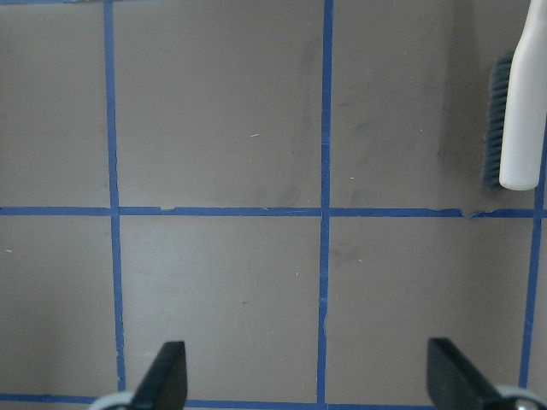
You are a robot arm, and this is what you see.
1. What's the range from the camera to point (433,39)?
42.4cm
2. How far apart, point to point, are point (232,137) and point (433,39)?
24.1cm
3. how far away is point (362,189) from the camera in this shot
44.7cm
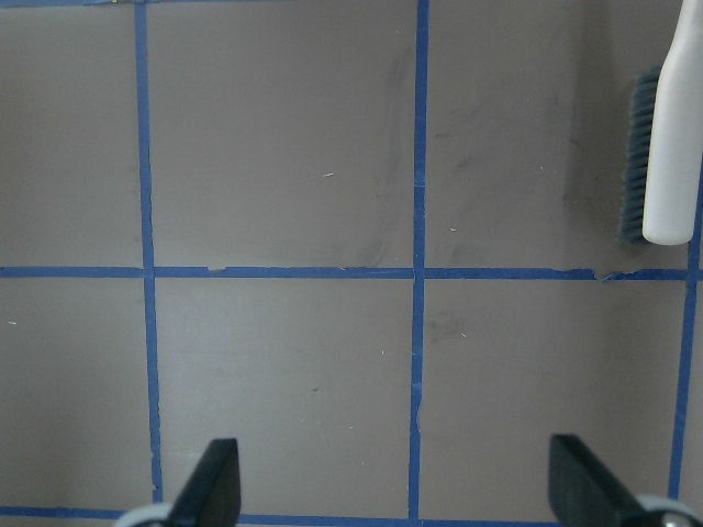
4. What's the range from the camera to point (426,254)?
45.0cm
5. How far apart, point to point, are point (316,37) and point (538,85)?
19.1cm
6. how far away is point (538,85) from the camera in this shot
42.8cm
